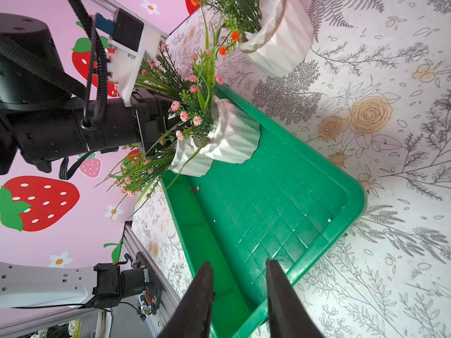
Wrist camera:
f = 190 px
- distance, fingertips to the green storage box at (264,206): 195 mm
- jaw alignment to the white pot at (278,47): 50 mm to the right, then 106 mm up
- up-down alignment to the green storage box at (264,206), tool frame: 91 mm down
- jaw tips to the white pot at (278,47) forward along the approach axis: 223 mm
